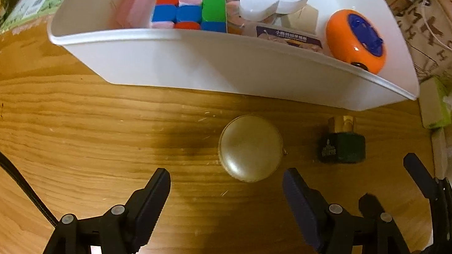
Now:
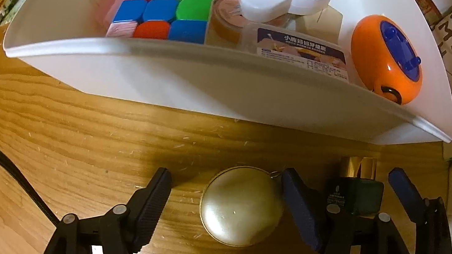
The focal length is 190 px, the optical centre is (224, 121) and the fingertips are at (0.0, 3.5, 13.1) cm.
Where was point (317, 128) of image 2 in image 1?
[307, 98]
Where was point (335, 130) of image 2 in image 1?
[322, 99]
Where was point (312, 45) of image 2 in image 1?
[296, 37]
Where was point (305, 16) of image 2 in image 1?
[288, 14]
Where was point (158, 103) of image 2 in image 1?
[182, 87]
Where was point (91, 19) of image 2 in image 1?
[113, 20]
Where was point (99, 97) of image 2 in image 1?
[126, 86]
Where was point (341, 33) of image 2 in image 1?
[318, 25]
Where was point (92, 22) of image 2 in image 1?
[114, 22]
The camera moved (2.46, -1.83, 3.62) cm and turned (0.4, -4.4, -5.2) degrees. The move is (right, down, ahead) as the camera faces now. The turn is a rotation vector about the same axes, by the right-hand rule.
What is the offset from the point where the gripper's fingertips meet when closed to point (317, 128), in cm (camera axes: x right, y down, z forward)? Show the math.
Same point in image 1: (307, 98)
Lens distortion: too large to triangulate
Depth ≈ 11.7 cm
Right of the camera ≈ 6.2 cm
Down from the camera ≈ 0.5 cm
Offset = (right, down, depth) - fingertips = (6.2, 0.5, 11.7) - (0.0, 3.5, 13.1) = (6.2, -3.0, -1.4) cm
Between the fingers? no
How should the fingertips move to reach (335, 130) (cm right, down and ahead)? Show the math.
Same point in image 1: (322, 99)
Lens distortion: too large to triangulate
Depth ≈ 11.2 cm
Right of the camera ≈ 7.5 cm
Down from the camera ≈ 0.6 cm
Offset = (right, down, depth) - fingertips = (7.5, 0.6, 11.2) - (0.0, 3.5, 13.1) = (7.5, -2.9, -1.9) cm
Between the fingers? no
